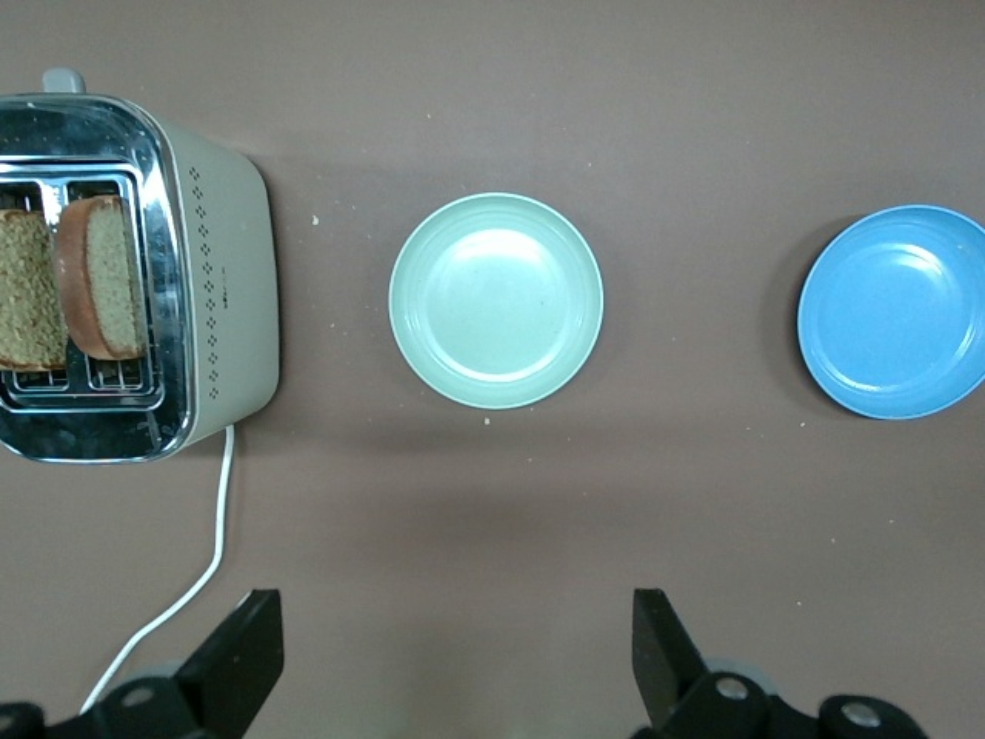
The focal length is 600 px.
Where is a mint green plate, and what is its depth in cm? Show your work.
Position in the image: (497, 280)
Edge pixels: (496, 194), (496, 408)
Apparent span = 408 − 194 = 214 px
Real span ≈ 19.8 cm
Depth = focal length × real span / apparent span = 600 × 19.8 / 214 = 55.5 cm
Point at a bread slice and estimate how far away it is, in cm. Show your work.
Position in the image: (97, 270)
Edge pixels: (87, 199), (109, 359)
Apparent span = √((109 − 87)² + (359 − 199)²) = 162 px
Real span ≈ 9.9 cm
Depth = focal length × real span / apparent span = 600 × 9.9 / 162 = 36.7 cm
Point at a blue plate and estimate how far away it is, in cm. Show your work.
Position in the image: (890, 319)
Edge pixels: (891, 210), (891, 417)
Apparent span = 417 − 210 = 207 px
Real span ≈ 19.2 cm
Depth = focal length × real span / apparent span = 600 × 19.2 / 207 = 55.7 cm
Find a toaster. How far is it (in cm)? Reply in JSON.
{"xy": [73, 145], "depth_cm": 38.3}
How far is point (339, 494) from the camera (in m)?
0.61
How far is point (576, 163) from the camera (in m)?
0.55
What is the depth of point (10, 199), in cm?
39.6
